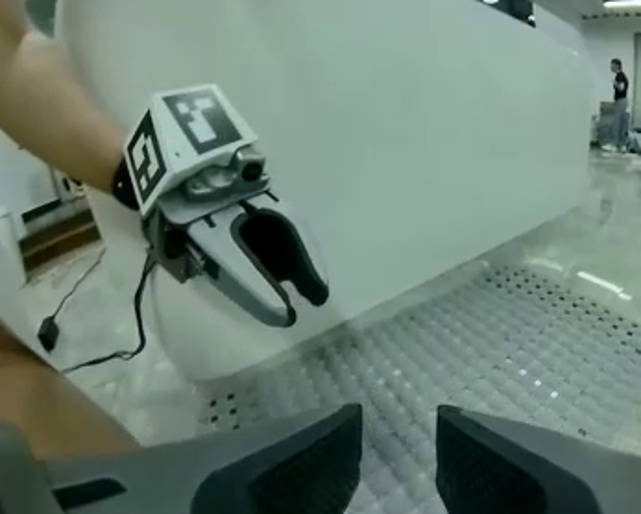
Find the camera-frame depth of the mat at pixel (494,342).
0.362 m
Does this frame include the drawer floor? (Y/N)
N
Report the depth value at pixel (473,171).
0.532 m
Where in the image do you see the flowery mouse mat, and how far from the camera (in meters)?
I can't answer that: there isn't a flowery mouse mat in the photo.
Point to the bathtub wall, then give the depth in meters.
(364,102), 0.403 m
